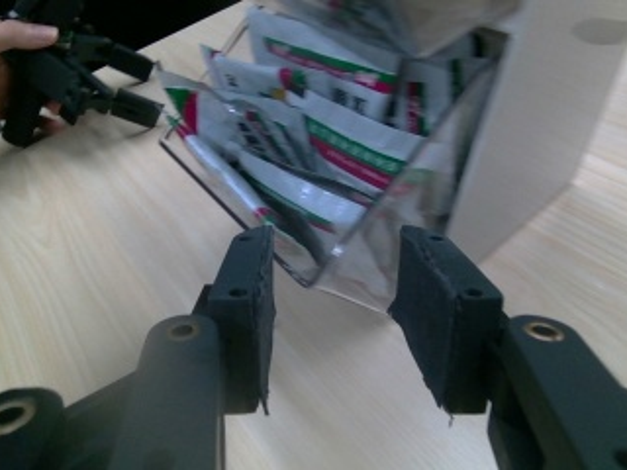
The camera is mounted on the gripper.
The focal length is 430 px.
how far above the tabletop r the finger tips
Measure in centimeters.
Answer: The tips are 10.6 cm up.
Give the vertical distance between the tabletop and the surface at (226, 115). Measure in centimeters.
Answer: It's 9.6 cm up.
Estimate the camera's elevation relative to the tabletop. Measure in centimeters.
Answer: It's 19.5 cm up.
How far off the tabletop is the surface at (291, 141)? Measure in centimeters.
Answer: Its height is 8.7 cm.
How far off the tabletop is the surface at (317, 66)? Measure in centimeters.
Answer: Its height is 11.4 cm.
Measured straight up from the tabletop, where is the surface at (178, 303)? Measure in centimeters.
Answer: It's 0.0 cm up.
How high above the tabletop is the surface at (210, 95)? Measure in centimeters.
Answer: It's 10.2 cm up.
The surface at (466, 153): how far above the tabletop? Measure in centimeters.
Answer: Its height is 8.2 cm.
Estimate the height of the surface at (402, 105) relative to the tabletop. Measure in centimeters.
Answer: It's 9.9 cm up.
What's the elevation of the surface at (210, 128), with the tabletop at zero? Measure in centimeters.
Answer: Its height is 9.0 cm.
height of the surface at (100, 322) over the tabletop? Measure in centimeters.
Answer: It's 0.0 cm up.
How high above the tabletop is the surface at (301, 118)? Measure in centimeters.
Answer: Its height is 9.8 cm.
